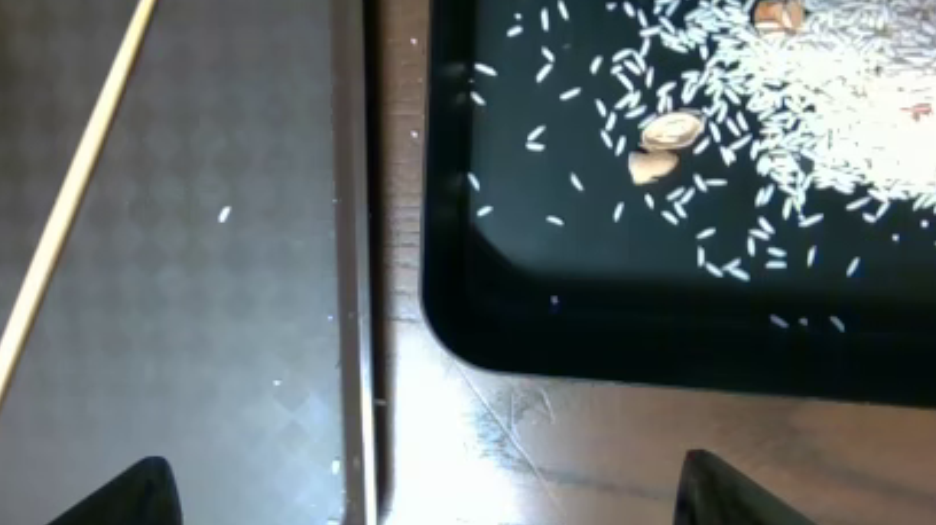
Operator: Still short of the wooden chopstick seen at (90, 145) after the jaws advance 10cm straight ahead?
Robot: Yes
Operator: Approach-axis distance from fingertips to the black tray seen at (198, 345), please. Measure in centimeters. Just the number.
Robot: 17.1
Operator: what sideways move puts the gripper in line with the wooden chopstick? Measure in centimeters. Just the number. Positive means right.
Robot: -12.1
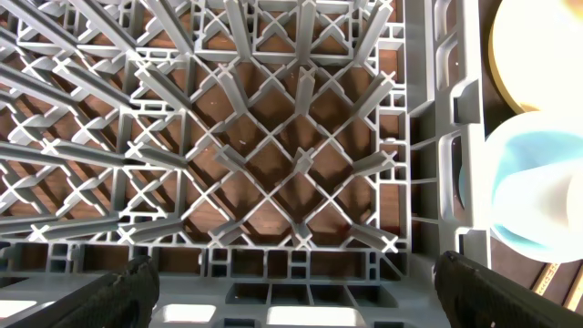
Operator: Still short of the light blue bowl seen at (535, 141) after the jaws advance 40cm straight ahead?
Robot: No
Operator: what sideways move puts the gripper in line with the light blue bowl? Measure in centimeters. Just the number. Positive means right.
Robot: +20.1
